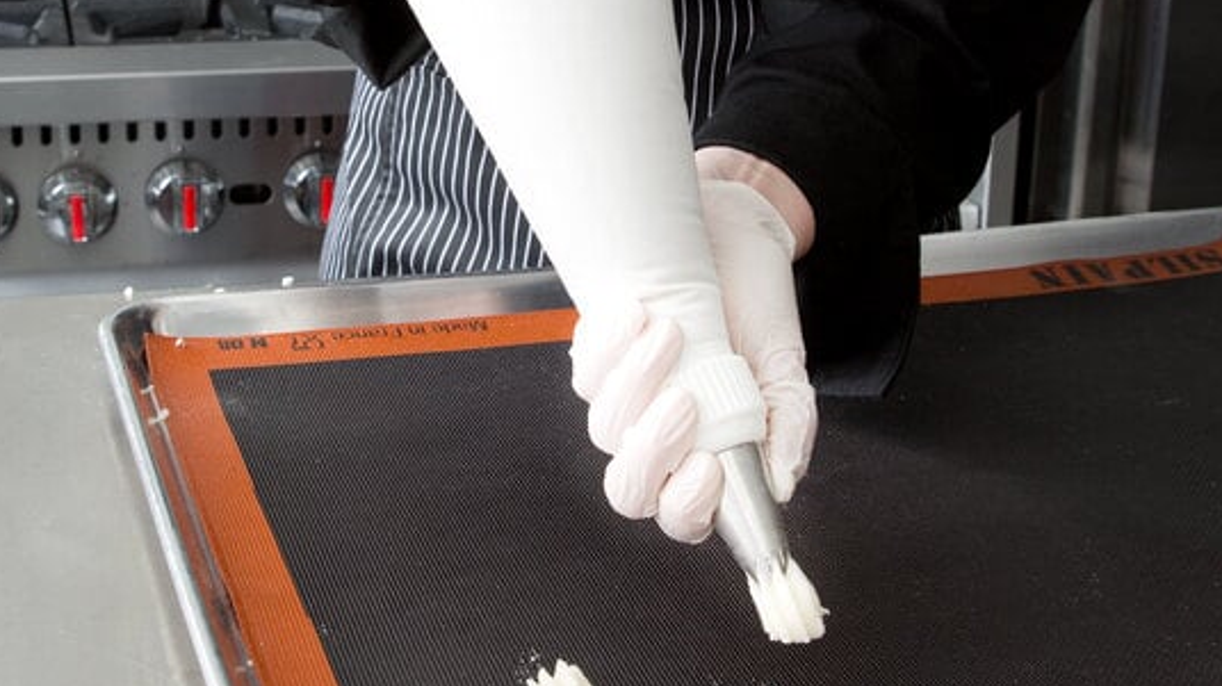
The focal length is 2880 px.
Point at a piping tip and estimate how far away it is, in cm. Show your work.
Position in the image: (767, 550)
Endpoints: (728, 450), (799, 641)
Size in the image = sqrt((799 - 728)^2 + (641 - 450)^2) = 204 px
Real size: about 7.7 cm
Distance from the camera = focal length * real size / size in the image = 2880 * 7.7 / 204 = 108.7 cm
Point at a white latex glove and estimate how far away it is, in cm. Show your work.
Position in the image: (664, 409)
Endpoints: (637, 513), (769, 203)
Size in the image = sqrt((769 - 637)^2 + (513 - 203)^2) = 337 px
Real size: about 12.8 cm
Distance from the camera = focal length * real size / size in the image = 2880 * 12.8 / 337 = 109.4 cm
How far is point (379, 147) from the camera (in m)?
1.716
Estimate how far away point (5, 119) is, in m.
2.077
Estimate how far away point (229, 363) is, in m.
1.377
